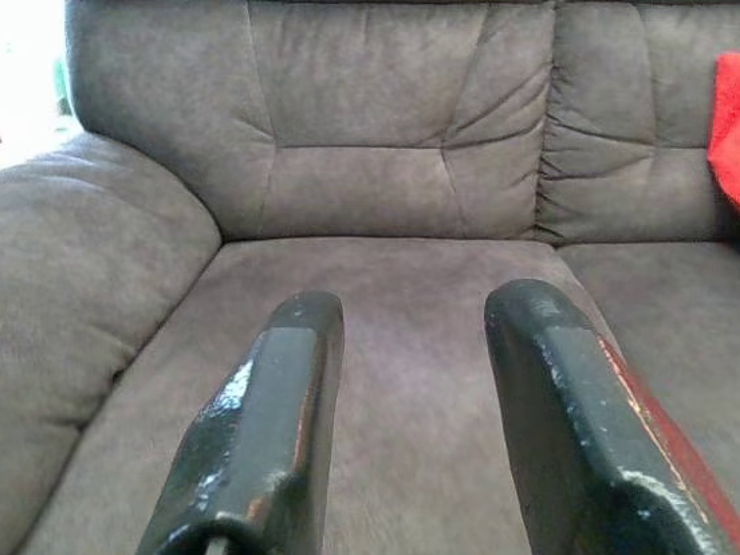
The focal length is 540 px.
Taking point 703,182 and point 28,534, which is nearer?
point 28,534

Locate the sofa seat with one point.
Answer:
[404, 349]

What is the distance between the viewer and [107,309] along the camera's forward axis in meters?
0.50

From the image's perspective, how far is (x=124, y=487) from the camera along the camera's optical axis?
1.318 ft

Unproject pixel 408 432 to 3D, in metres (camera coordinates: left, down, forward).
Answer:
(-0.030, 0.120, 0.425)

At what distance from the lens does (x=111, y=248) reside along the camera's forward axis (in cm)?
54.7

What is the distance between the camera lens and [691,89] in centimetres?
69.2

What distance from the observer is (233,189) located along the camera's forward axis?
0.71 meters

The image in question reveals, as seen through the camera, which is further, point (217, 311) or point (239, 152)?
point (239, 152)

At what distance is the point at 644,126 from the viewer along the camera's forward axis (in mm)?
709

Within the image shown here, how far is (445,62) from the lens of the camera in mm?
697

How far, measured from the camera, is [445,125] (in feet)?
2.34

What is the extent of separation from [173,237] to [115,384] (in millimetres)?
212

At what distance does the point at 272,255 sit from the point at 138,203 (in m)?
0.17

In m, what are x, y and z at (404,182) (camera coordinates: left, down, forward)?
(-0.045, -0.128, 0.717)

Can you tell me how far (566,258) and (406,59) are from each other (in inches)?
13.34

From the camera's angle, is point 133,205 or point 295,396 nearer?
point 295,396

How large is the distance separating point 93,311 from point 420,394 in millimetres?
300
